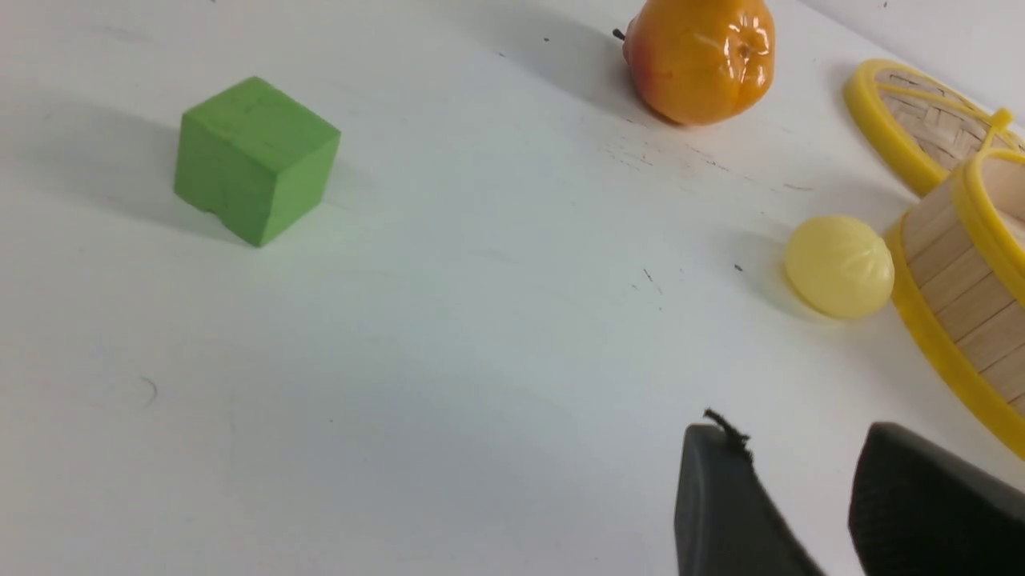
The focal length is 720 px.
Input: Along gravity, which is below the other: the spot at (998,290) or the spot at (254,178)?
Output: the spot at (254,178)
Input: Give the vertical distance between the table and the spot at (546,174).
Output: 0.000 m
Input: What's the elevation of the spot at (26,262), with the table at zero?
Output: 0.000 m
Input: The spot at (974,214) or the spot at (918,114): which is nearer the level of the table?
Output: the spot at (918,114)
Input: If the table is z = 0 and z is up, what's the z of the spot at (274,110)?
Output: 0.035 m
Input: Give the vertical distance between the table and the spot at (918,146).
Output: 0.019 m
